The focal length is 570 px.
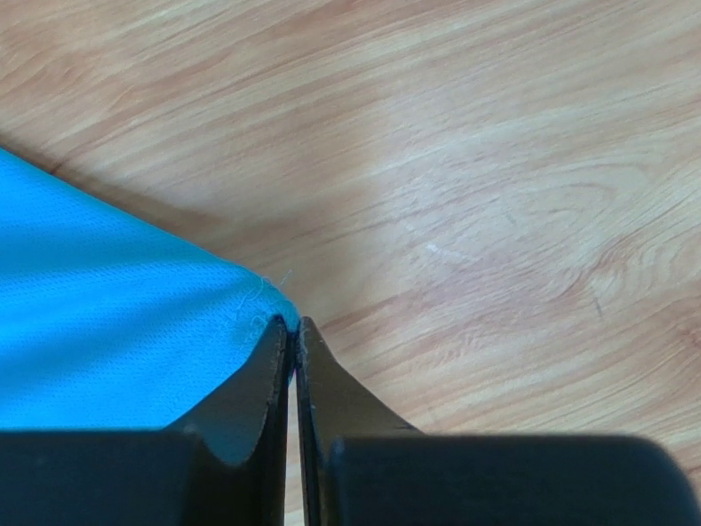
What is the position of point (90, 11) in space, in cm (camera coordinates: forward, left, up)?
(16.9, 8.0, 7.8)

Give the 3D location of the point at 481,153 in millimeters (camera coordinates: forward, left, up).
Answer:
(181, -40, 34)

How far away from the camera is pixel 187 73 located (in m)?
0.174

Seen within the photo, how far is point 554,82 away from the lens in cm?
17.7

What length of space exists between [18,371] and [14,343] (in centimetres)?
1.2

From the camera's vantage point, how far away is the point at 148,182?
18.0 centimetres

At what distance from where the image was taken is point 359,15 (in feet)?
0.562

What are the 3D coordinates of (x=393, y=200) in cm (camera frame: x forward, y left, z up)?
(18.3, -1.3, 2.0)

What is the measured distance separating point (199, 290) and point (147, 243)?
0.023 metres

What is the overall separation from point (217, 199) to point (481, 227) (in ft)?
0.279

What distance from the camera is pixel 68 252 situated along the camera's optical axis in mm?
183

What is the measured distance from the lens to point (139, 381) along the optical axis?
0.648 ft

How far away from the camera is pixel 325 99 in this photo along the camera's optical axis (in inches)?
6.94

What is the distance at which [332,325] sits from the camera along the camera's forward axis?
19.2 cm

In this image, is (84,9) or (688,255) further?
(688,255)

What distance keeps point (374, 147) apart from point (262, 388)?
0.103 meters

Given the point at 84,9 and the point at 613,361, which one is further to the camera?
the point at 613,361

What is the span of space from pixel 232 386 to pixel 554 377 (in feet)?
0.439

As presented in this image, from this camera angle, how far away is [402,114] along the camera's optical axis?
0.178 meters

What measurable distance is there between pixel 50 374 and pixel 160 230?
0.229 ft
